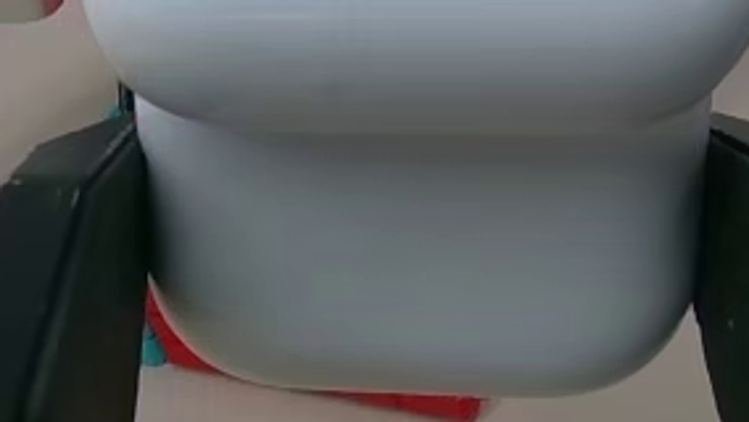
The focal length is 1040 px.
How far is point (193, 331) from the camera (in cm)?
9.5
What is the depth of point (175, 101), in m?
0.078
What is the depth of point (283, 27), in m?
0.074
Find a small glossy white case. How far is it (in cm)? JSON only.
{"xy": [425, 75], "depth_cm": 7.4}
